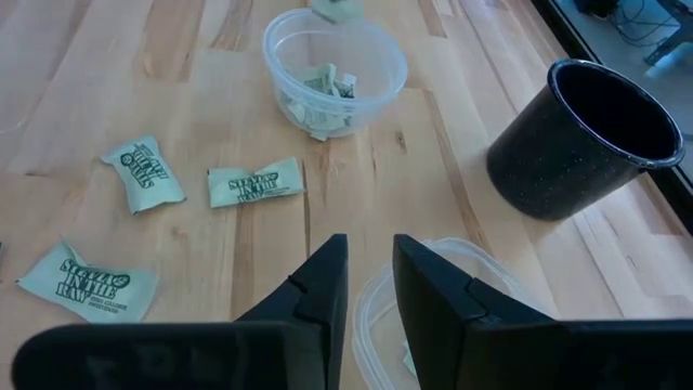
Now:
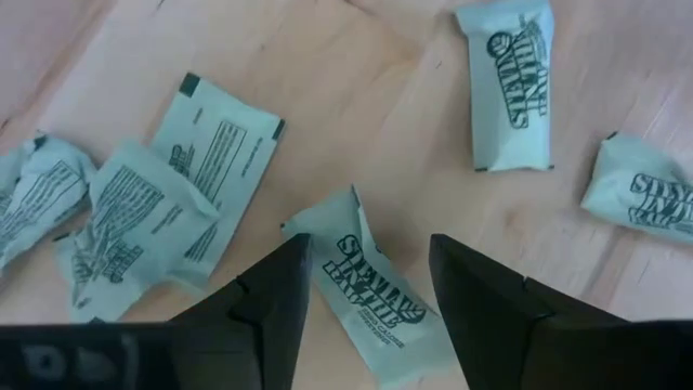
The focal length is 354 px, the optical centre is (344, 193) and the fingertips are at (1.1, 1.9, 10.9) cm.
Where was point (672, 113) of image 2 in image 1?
[241, 151]
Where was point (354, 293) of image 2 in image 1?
[81, 291]
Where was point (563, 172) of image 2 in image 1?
[194, 198]
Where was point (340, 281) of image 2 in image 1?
[70, 291]
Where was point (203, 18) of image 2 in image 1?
out of view
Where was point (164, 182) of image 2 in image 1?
out of view
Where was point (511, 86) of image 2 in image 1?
[137, 172]
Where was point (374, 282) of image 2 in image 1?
[90, 275]
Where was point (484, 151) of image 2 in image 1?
[133, 204]
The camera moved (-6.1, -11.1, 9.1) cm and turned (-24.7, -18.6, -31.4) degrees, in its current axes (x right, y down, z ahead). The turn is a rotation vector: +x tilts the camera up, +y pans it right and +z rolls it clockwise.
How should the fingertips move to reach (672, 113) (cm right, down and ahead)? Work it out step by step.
Same point in image 1: (241, 151)
Lens distortion: small
Without the rotation = (241, 151) rotated by (24.7, 18.6, 31.4) degrees = (436, -38)
Shift in x = 436 − 672 = -236 px
Pixels from centre = 436 − 344 = 92 px
Depth = (focal length × move right − pixels from centre × move ahead) ÷ shift = (354 × (-6.1) − 92 × 9.1) ÷ (-236) = (-2159.4 − 837.2) ÷ (-236) = -2996.6 ÷ (-236) = 12.7 cm
Right of the camera ≈ 12.0 cm
Down from the camera ≈ -2.9 cm
From the fingertips = (right, down, depth) − fingertips = (12.0, -2.9, 12.7) − (1.1, 1.9, 10.9) = (10.9, -4.8, 1.8) cm
Between the fingers? no
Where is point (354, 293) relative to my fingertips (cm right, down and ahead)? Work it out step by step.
Same point in image 1: (81, 291)
Lens distortion: small
Without the rotation = (81, 291) rotated by (24.7, 18.6, 31.4) degrees = (246, 33)
Shift in y = 33 − 293 = -260 px
Pixels from centre = 33 − 193 = -160 px
Depth = (focal length × move down − pixels from centre × move ahead) ÷ shift = (354 × (-11.1) − (-160) × 9.1) ÷ (-260) = (-3929.4 − (-1456)) ÷ (-260) = -2473.4 ÷ (-260) = 9.5 cm
Right of the camera = (x − centre x) × depth ÷ focal length = (354 − 344) × 9.5 ÷ 354 = 0.3 cm
Down from the camera = (y − centre y) × depth ÷ focal length = (293 − 193) × 9.5 ÷ 354 = 2.7 cm
From the fingertips = (right, down, depth) − fingertips = (0.3, 2.7, 9.5) − (1.1, 1.9, 10.9) = (-0.8, 0.8, -1.4) cm
Between the fingers? yes
